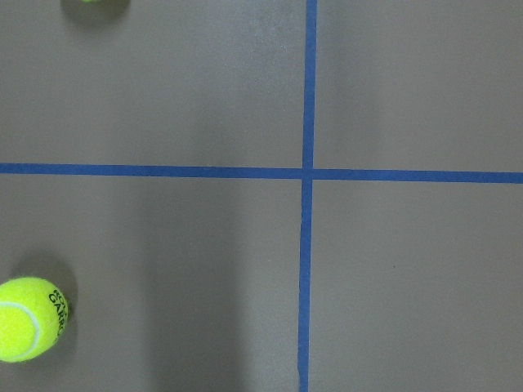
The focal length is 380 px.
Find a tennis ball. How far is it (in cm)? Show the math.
Pixel: (33, 305)
Endpoints: (34, 278), (34, 357)
Span in the image = 357 − 278 = 79 px
True span ≈ 6.6 cm
Depth = focal length × true span / span in the image = 380 × 6.6 / 79 = 31.7 cm
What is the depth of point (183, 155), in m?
0.361
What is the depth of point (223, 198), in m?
0.359
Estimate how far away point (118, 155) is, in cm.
36.2
